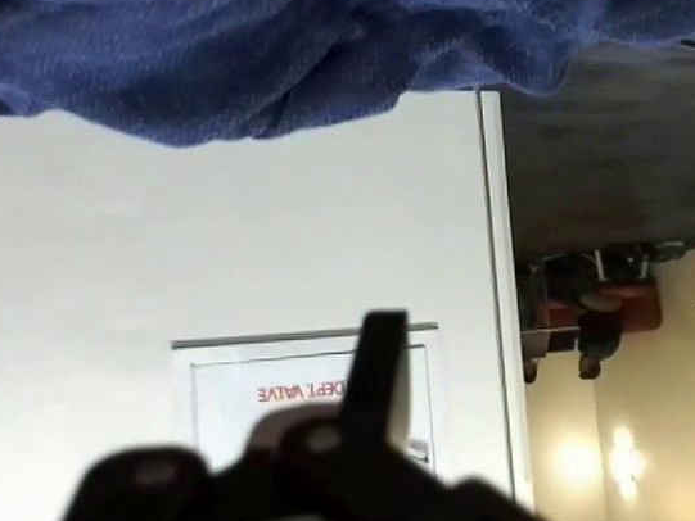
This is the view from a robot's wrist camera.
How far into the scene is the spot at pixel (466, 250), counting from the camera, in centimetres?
304.5 cm
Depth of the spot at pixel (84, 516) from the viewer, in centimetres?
10.6 cm
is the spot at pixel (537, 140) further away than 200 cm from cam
Yes
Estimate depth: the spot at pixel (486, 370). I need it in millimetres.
2988 mm
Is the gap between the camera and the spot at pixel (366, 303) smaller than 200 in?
Yes
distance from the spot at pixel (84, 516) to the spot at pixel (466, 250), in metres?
2.969 m
